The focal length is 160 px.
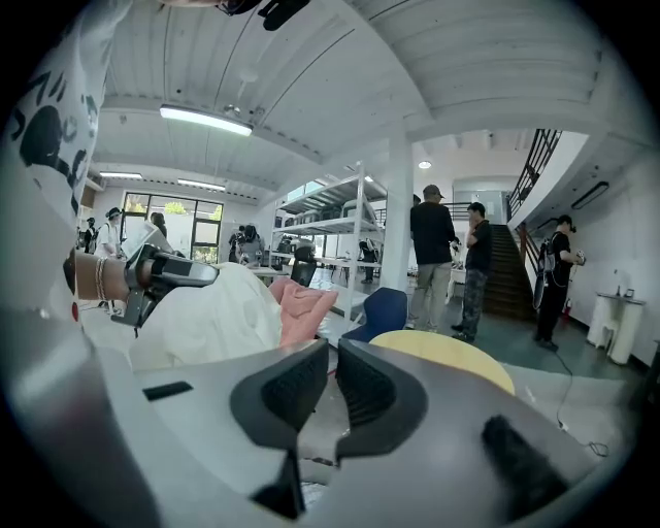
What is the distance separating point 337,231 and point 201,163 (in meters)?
3.49

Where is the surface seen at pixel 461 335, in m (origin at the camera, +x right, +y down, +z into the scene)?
(1.426, 0.817, 1.363)

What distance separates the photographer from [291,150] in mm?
2176

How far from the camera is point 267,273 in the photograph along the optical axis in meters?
2.17

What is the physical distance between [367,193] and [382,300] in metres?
1.27

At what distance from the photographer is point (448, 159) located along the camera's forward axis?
549.9 cm

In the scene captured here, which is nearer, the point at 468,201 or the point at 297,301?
the point at 297,301

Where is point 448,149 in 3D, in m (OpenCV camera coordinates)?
(5.206, -5.203, 5.215)

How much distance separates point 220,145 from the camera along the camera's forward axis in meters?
2.08

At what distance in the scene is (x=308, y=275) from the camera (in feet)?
5.31

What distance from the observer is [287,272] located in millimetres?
2749

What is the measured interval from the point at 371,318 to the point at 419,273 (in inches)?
30.31

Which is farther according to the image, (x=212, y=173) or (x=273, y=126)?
(x=212, y=173)

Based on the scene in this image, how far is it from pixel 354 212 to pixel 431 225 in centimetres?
81.4

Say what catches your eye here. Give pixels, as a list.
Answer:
- white garment (207, 310)

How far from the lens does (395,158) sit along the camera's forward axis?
61.26 inches

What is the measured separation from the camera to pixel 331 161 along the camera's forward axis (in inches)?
95.85

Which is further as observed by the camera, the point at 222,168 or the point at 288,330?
the point at 222,168
